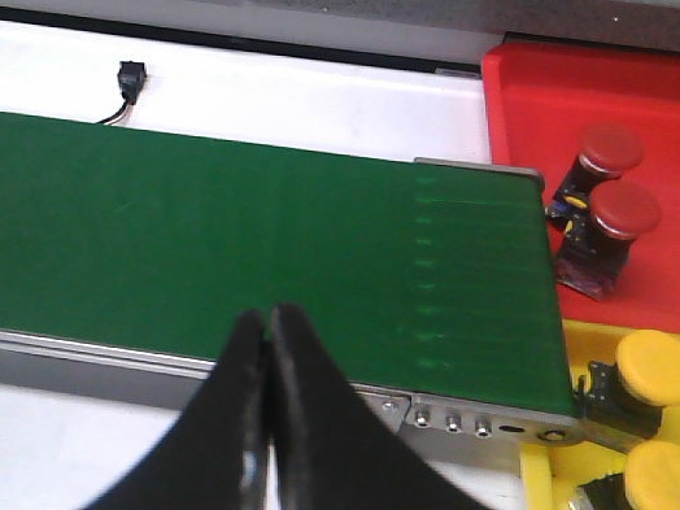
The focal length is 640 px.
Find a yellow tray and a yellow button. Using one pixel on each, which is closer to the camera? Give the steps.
Yellow tray: pixel (554, 471), depth ~ 34.7 cm
Yellow button: pixel (649, 354), depth ~ 30.9 cm
Depths: 30.9 < 34.7
Closer: yellow button
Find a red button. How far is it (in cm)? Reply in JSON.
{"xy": [626, 210], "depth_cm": 36.2}
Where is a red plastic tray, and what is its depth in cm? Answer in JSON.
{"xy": [548, 91], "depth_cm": 53.4}
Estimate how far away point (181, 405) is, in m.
0.36
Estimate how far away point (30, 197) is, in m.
0.38
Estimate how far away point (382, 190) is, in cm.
38.3
